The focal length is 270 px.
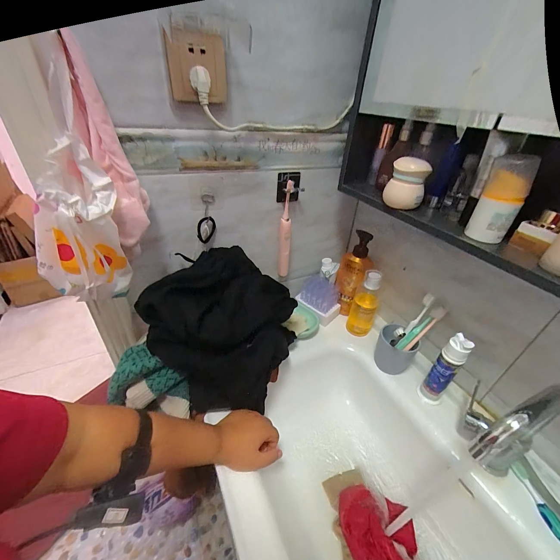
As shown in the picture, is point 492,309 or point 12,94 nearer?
point 12,94

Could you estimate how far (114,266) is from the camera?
17.52 inches

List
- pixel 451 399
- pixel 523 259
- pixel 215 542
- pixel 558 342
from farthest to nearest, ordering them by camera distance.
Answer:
pixel 215 542 → pixel 451 399 → pixel 558 342 → pixel 523 259

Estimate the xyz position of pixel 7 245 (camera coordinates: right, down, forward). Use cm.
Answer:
(-168.4, -21.2, 164.4)

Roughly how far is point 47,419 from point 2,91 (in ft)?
1.471

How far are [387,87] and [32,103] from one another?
0.542 meters

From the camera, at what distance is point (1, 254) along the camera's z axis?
63.79 inches

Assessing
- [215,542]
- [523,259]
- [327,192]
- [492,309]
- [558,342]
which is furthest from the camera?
[215,542]

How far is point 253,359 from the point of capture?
490 millimetres

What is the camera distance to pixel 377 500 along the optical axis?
0.493 m

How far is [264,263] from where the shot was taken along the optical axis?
69.7 centimetres

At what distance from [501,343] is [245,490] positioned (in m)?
0.504

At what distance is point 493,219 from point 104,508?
0.590 m

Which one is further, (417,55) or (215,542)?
(215,542)

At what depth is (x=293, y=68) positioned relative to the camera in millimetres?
546

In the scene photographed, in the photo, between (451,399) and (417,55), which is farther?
(451,399)

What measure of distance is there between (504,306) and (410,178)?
27.8 centimetres

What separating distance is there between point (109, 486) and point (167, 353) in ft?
0.620

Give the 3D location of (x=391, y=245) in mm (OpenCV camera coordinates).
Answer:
(266, -83, 634)

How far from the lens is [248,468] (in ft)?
1.415

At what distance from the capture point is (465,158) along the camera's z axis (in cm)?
41.1

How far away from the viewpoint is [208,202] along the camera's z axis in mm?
551

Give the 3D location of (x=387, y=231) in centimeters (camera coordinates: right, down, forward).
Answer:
(25.1, -11.5, 62.5)
